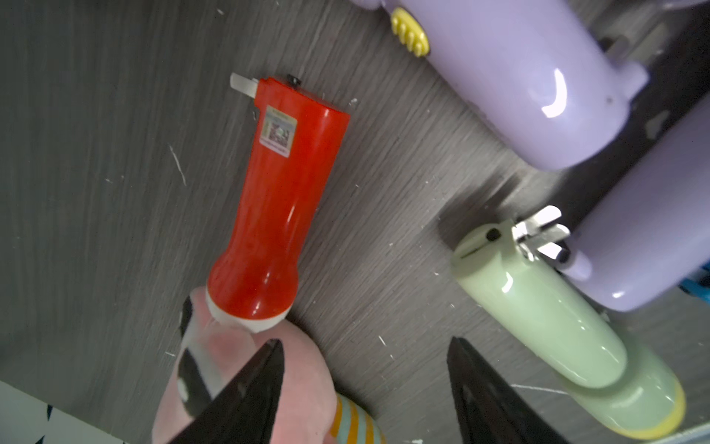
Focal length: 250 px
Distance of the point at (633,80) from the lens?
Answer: 3.0 in from the camera.
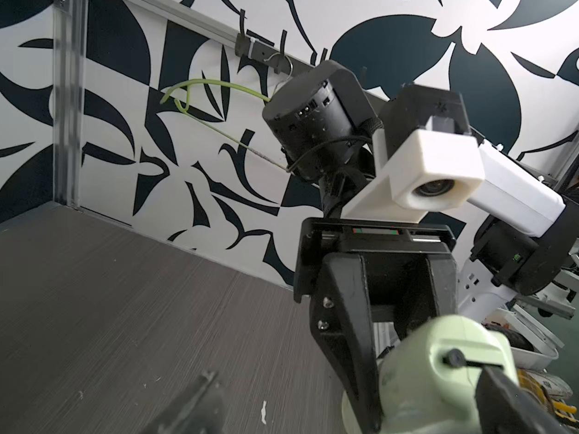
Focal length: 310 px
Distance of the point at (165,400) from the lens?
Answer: 19.7 in from the camera.
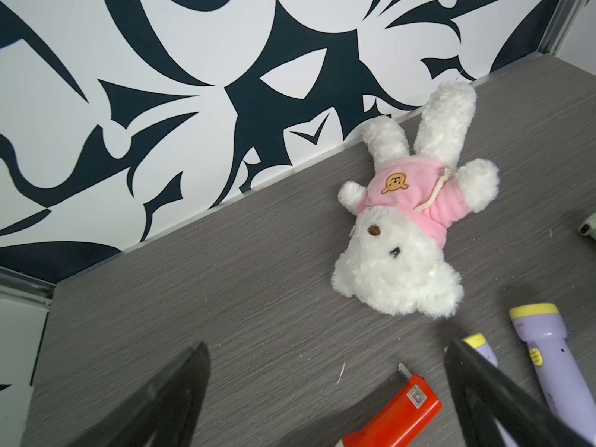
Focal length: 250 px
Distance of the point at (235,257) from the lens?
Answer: 17.6 in from the camera.
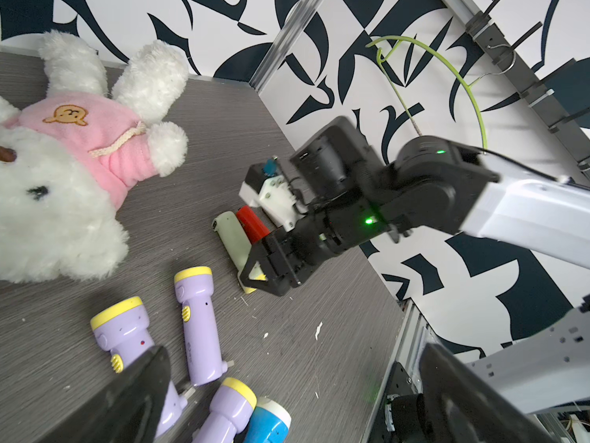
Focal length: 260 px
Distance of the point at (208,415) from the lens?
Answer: 12.0 in from the camera.
